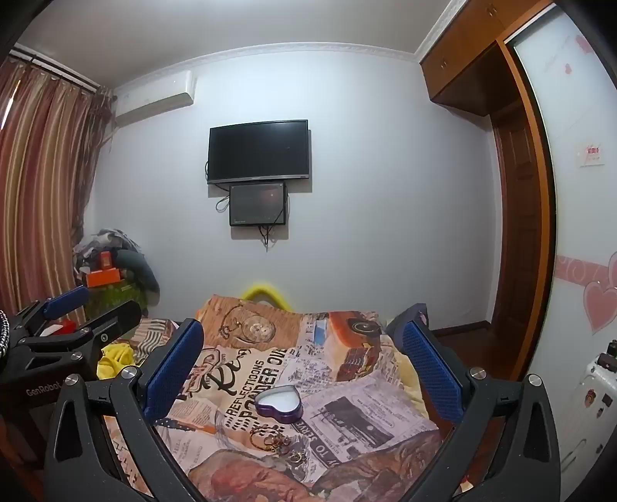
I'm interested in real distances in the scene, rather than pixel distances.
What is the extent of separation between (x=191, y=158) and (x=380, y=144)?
4.787ft

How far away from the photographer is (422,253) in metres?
1.684

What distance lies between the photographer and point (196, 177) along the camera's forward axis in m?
1.637

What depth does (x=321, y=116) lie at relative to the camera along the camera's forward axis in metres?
1.566

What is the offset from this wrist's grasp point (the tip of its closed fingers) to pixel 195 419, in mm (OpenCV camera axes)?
(-201, 274, 211)

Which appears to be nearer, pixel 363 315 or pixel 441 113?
pixel 363 315

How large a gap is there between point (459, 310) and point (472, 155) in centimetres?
139.5

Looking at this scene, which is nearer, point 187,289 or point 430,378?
point 430,378

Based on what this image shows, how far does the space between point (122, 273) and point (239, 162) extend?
120.6 centimetres

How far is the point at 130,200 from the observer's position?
1.658 meters

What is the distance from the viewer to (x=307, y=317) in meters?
1.102

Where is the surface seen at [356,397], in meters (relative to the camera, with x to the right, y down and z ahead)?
(0.124, 0.319, 0.456)

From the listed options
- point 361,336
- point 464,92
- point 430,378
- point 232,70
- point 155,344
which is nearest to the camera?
point 430,378

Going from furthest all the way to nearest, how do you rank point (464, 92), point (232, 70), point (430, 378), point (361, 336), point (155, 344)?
point (232, 70), point (464, 92), point (155, 344), point (361, 336), point (430, 378)

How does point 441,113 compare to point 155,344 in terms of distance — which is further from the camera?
point 441,113

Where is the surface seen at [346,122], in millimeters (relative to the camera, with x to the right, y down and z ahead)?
(337, -998, 1568)

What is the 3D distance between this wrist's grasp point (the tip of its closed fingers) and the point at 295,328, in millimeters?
895

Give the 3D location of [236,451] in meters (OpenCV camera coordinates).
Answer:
(-0.109, 0.332, 0.291)

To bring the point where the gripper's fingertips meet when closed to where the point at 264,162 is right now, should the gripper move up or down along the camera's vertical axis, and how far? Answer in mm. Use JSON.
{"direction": "up", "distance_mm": 678}

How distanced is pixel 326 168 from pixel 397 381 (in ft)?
4.703

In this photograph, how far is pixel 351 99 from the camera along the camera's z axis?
154.1cm

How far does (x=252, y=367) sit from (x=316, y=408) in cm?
22.1

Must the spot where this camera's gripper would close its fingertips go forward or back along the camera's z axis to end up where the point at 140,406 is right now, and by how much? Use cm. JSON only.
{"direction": "back", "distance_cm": 7.2}

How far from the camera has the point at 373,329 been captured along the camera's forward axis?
0.901 metres

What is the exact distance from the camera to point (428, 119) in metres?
1.541

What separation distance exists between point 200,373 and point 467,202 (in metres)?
2.136

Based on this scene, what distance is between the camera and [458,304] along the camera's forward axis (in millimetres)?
1742
